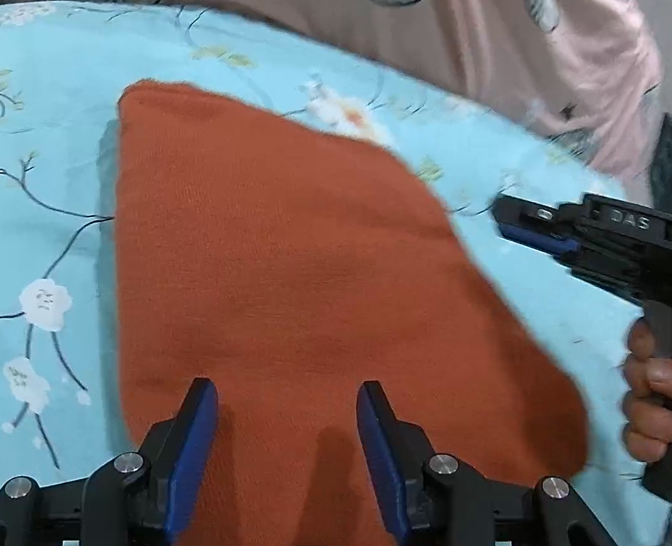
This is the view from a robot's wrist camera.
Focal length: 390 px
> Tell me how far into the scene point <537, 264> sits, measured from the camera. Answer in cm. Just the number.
37
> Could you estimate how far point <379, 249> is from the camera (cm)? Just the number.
22
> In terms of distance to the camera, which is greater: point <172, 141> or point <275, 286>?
point <172, 141>
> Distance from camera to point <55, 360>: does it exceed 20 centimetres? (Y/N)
N
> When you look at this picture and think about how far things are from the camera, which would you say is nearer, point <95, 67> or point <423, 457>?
point <423, 457>
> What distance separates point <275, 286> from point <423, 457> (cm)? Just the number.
10
